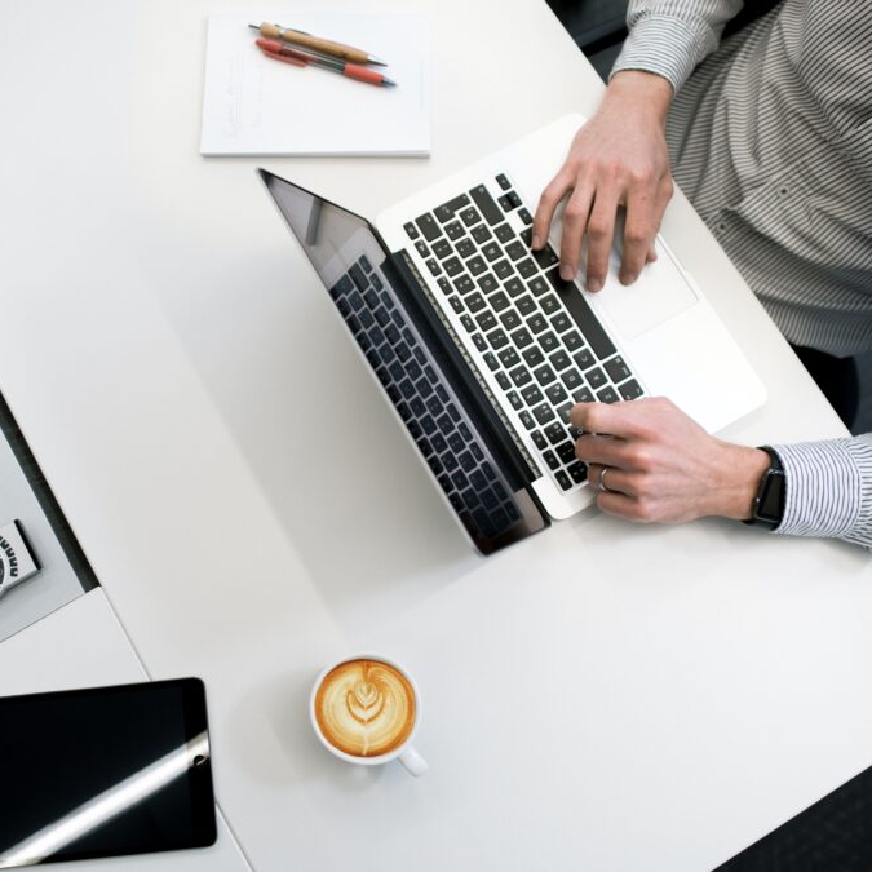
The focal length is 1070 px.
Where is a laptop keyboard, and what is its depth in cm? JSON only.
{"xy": [522, 318], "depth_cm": 93.2}
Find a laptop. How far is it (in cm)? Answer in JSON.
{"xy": [510, 332], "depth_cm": 92.9}
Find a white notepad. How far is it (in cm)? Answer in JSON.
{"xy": [315, 93], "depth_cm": 101.8}
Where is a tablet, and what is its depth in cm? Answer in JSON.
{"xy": [91, 773], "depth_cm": 90.2}
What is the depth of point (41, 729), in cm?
91.1
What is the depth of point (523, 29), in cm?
104.2
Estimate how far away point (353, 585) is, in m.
0.93
